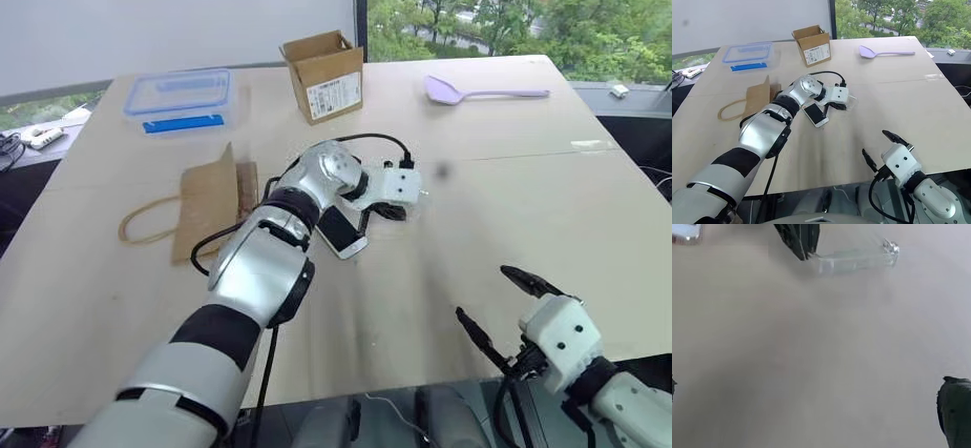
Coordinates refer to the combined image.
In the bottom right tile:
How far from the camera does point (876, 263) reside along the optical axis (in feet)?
0.98

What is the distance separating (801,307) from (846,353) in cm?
3.9

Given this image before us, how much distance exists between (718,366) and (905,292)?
0.15m

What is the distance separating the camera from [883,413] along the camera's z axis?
211 mm

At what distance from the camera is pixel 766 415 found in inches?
7.32

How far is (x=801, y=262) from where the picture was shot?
27.1cm

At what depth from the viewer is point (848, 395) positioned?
0.696ft

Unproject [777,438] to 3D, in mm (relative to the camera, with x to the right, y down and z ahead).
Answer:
(-20, 46, 180)

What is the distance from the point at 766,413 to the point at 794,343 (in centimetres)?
5.0

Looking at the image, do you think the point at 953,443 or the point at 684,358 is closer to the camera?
the point at 953,443

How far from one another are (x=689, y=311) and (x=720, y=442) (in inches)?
3.12

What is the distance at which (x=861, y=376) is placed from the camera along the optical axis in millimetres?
223

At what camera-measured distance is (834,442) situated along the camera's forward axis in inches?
7.48

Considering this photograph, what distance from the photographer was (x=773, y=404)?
0.19 metres

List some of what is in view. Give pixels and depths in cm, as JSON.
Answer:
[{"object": "phone case", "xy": [855, 258], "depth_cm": 29.4}]

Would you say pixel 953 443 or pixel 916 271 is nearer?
pixel 953 443

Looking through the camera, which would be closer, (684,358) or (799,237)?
(684,358)

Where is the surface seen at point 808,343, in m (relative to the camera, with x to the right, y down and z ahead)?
(-0.007, 0.004, 0.227)
